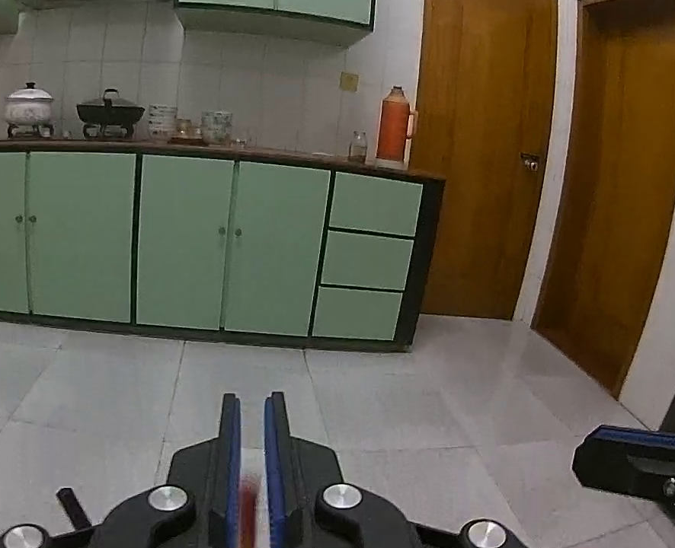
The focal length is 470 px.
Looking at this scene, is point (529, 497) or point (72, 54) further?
point (72, 54)

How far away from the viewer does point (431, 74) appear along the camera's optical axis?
7.368ft

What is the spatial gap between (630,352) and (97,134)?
8.580 feet

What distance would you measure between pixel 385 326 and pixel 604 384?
3.912ft

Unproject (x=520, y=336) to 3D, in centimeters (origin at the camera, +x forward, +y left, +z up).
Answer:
(254.2, -106.9, -34.4)

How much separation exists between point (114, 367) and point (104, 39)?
1560 mm

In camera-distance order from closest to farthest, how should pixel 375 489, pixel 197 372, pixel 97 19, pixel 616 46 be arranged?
1. pixel 375 489
2. pixel 197 372
3. pixel 97 19
4. pixel 616 46

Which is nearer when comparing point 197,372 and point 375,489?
point 375,489

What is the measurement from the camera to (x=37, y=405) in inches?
46.79

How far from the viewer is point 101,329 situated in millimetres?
1747

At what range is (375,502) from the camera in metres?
0.08

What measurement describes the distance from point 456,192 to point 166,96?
1.57 meters

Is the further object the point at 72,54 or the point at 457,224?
the point at 457,224

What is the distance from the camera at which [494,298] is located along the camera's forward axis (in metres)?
2.73

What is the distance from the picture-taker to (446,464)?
52.52 inches

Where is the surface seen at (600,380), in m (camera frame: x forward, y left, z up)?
(2.051, -1.353, -0.513)

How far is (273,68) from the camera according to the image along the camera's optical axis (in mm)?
2079

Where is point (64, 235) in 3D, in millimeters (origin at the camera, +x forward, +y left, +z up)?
(1598, 1056, 158)

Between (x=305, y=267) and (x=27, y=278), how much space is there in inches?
45.61

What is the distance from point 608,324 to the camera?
2197 mm

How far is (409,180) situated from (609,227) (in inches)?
51.71

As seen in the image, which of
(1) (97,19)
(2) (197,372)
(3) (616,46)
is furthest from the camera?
(3) (616,46)

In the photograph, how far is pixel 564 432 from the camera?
1590 mm
